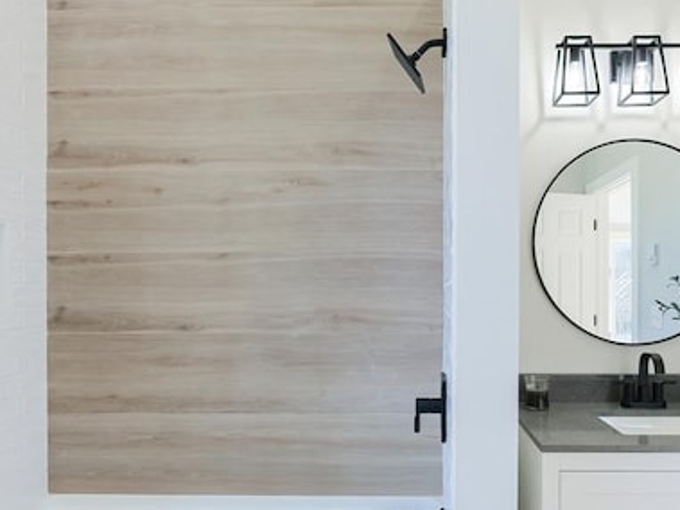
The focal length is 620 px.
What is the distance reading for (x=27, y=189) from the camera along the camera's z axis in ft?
7.51

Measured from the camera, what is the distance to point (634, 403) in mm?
1984

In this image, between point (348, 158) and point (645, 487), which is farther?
point (348, 158)

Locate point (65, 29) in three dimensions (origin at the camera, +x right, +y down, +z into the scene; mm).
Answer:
(-951, -788, 2410)

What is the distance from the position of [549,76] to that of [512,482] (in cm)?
160

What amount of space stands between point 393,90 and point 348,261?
62 centimetres

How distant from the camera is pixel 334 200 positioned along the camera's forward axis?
224cm

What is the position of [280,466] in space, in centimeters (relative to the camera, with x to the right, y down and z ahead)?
(-21, 76, 222)

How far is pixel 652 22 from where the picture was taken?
216 cm

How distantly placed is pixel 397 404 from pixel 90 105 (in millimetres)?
1522

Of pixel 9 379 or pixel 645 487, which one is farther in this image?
pixel 9 379

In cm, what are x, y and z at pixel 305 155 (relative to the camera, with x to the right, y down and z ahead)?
(-11, -35, 226)

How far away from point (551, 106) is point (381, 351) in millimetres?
1071

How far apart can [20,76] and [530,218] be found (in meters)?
1.79

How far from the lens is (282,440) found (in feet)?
7.30

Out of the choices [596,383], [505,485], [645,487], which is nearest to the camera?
[505,485]

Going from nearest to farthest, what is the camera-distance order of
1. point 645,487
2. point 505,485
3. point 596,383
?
point 505,485 → point 645,487 → point 596,383

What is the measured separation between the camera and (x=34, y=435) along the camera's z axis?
7.46ft

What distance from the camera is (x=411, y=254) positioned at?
7.19ft

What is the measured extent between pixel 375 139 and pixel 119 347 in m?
1.18

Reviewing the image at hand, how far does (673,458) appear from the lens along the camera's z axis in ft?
4.84

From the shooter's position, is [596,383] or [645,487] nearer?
[645,487]

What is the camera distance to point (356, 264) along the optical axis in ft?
7.28
